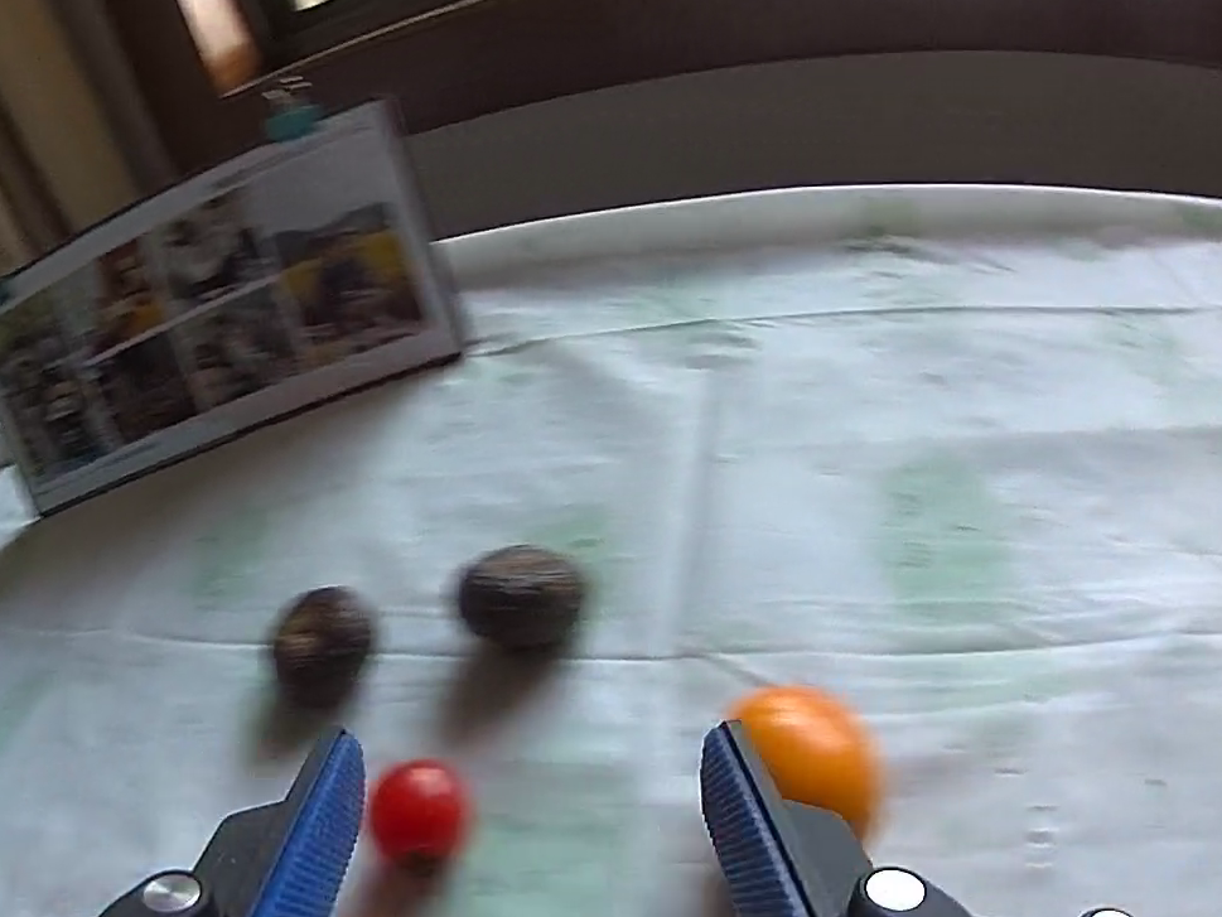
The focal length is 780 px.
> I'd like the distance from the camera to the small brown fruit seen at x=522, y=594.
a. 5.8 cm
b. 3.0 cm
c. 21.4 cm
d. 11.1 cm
c. 21.4 cm
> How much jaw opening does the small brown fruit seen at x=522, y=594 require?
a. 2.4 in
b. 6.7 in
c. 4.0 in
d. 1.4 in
d. 1.4 in
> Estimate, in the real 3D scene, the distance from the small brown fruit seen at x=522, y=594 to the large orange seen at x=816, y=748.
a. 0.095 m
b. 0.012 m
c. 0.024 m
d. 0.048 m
a. 0.095 m
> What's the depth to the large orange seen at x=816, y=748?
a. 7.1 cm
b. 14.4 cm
b. 14.4 cm
